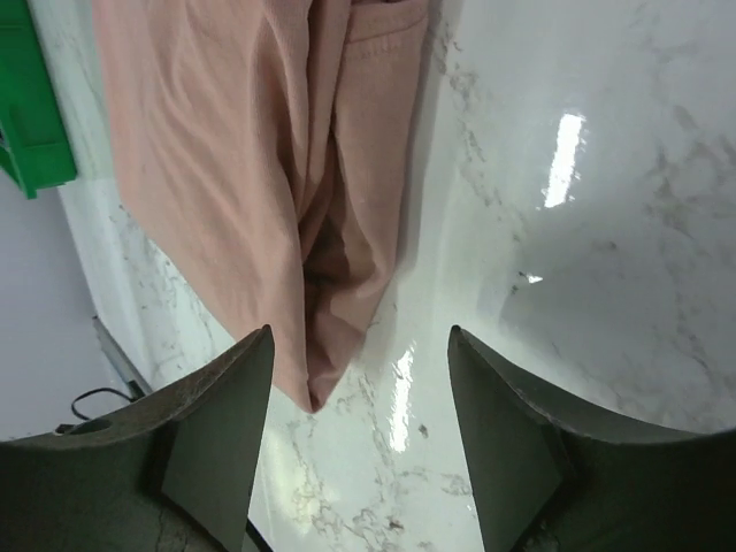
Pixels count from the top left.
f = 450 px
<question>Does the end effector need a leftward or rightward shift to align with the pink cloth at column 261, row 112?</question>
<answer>Left</answer>
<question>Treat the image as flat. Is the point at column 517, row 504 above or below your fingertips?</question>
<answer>Below</answer>
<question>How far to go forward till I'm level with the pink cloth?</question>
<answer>1.9 inches</answer>
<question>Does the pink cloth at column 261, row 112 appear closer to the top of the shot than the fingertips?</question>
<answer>Yes</answer>
